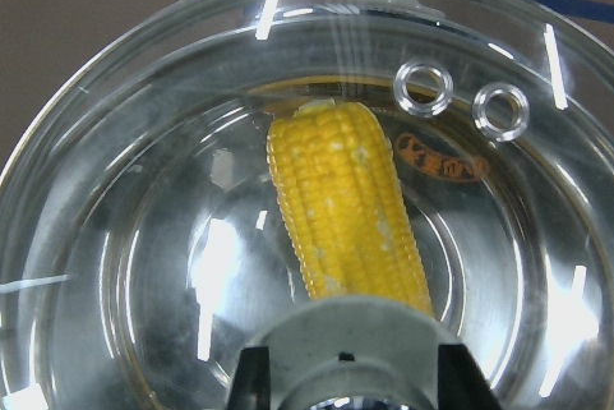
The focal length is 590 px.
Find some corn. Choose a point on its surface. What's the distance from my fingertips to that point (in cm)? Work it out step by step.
Where the fingertips would meet: pixel (354, 384), depth ≈ 16.0 cm
Corn: pixel (333, 171), depth ≈ 22.6 cm
Forward = object depth - fingertip depth = 22.6 - 16.0 = 6.6 cm
Right of the fingertips ≈ -0.3 cm
Down from the fingertips ≈ -5.6 cm
Distance = √(forward² + right² + down²) = √(6.6² + (-0.3)² + (-5.6)²) = 8.7 cm
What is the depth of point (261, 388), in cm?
13.6
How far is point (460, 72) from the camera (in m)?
0.196
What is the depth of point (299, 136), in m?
0.229
